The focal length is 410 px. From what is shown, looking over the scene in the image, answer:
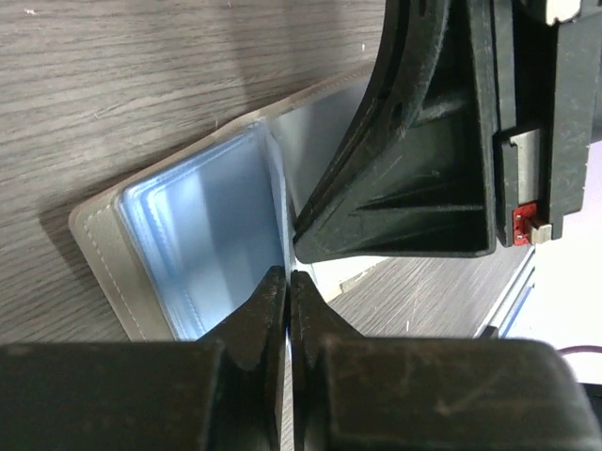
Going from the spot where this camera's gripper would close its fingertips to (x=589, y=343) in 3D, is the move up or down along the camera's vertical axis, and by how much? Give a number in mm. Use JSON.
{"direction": "down", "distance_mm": 158}

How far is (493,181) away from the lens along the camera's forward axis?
0.435 feet

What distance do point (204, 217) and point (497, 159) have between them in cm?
10.1

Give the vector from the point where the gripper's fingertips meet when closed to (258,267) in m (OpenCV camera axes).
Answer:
(-0.013, -0.001, 0.022)

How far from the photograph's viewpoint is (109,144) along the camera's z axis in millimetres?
126

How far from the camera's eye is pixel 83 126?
11.9 centimetres

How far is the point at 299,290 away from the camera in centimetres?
11.6

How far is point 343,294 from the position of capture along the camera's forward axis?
234 millimetres

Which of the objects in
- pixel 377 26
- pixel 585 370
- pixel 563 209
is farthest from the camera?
pixel 585 370

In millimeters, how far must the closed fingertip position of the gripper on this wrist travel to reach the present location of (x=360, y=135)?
60

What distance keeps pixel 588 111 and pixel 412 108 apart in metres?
0.046

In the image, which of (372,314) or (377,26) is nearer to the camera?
(377,26)

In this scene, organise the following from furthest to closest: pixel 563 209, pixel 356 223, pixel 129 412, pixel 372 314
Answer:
pixel 372 314 → pixel 356 223 → pixel 563 209 → pixel 129 412

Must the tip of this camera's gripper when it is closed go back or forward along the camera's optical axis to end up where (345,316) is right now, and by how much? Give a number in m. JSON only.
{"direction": "forward", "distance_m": 0.089}

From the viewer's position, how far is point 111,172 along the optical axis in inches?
5.00

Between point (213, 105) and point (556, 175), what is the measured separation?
11.9 centimetres

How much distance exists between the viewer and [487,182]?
132mm

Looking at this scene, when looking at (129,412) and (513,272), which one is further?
(513,272)

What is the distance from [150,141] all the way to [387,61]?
86mm

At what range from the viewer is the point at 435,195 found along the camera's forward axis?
5.86 inches

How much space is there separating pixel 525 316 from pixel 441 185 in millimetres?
538

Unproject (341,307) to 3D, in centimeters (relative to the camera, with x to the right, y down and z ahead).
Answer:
(2.3, 4.7, 23.3)

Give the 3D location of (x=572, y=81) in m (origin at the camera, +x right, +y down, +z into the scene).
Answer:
(0.069, -0.037, 0.104)

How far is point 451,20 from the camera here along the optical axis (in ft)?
0.355

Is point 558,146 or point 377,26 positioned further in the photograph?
point 377,26

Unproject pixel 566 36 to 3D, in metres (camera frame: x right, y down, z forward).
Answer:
(0.062, -0.044, 0.096)

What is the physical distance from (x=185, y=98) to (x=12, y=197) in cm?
6.5
